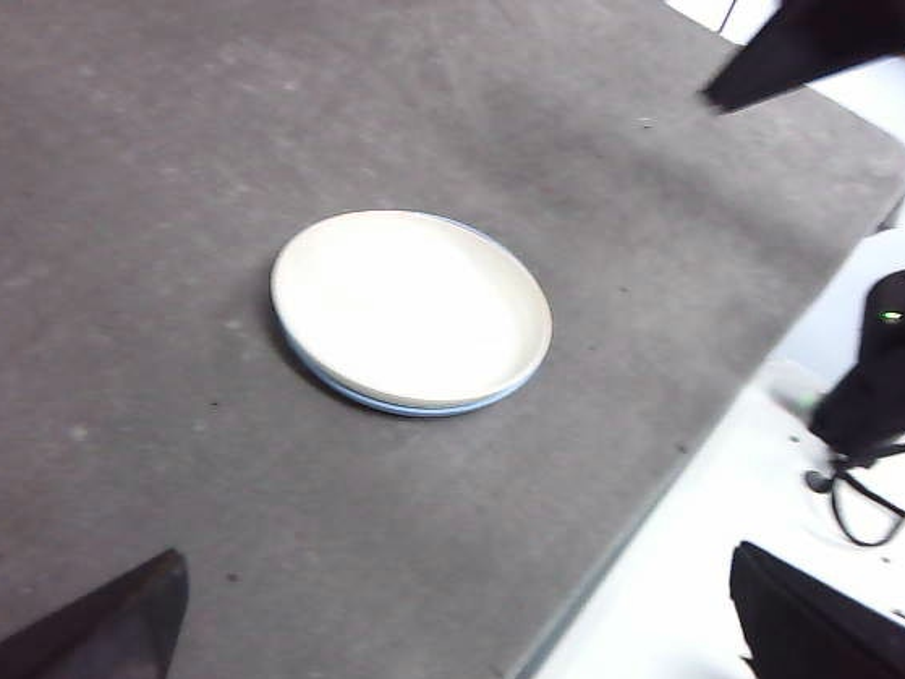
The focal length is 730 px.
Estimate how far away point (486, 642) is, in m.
0.43
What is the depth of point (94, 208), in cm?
56.8
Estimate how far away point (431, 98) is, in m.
0.76
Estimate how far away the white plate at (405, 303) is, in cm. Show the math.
True size ≈ 20.4 cm
Edges: (276, 309), (549, 309)
Apparent size = 549 - 276 = 273 px
Depth = focal length × true size / apparent size = 730 × 20.4 / 273 = 54.5 cm
